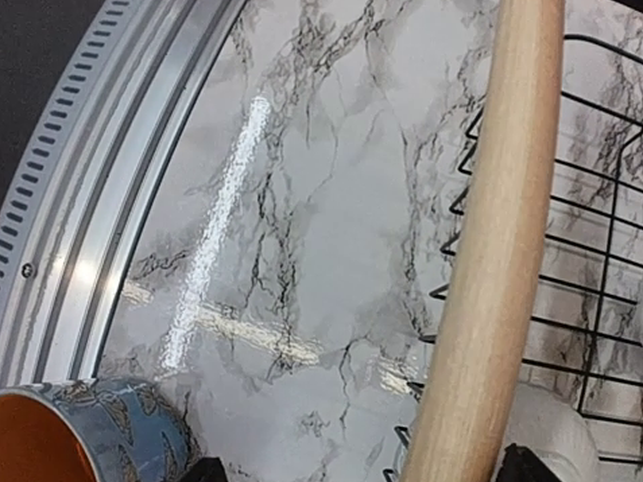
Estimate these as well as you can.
What is the distance between the point at 186,220 and the point at 0,385, measured point to point? In meters, please. A rough figure will do. Reply in plain English. From the point at 186,220 to the point at 0,385 it is 0.19 m.
What is the distance between the point at 558,214 and the point at 2,307, measured point to point? In meters, please. A rough figure will do. Reply in plain English. From the point at 558,214 to the point at 2,307 it is 0.41 m.
What is the distance between the point at 394,53 and the point at 78,459, measured point to point? In meters, please. A rough figure will do. Reply in plain English. From the point at 394,53 to the point at 78,459 it is 0.35 m.
